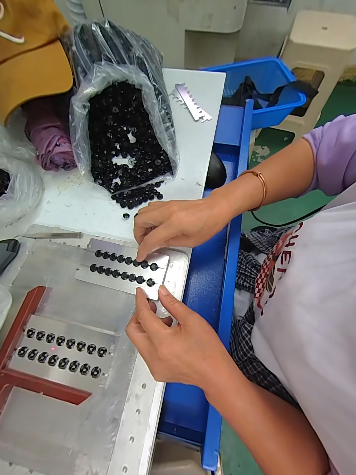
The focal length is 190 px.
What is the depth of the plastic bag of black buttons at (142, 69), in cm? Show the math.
Edge pixels: (106, 19), (130, 189)
Physical size ≈ 30.9 cm
Apparent size = √((130 − 106)² + (189 − 19)²) = 172 px
Depth = focal length × physical size ÷ apparent size = 190 × 30.9 ÷ 172 = 34.1 cm
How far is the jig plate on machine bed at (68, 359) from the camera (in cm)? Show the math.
Edge pixels: (20, 340), (111, 366)
Physical size ≈ 12.0 cm
Apparent size = √((111 − 20)² + (366 − 340)²) = 95 px
Depth = focal length × physical size ÷ apparent size = 190 × 12.0 ÷ 95 = 24.0 cm
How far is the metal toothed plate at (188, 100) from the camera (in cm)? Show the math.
Edge pixels: (174, 84), (210, 120)
Physical size ≈ 10.9 cm
Apparent size = √((210 − 174)² + (120 − 84)²) = 51 px
Depth = focal length × physical size ÷ apparent size = 190 × 10.9 ÷ 51 = 40.6 cm
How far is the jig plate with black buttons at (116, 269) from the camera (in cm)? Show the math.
Edge pixels: (83, 257), (164, 279)
Physical size ≈ 11.9 cm
Apparent size = √((164 − 83)² + (279 − 257)²) = 84 px
Depth = focal length × physical size ÷ apparent size = 190 × 11.9 ÷ 84 = 26.9 cm
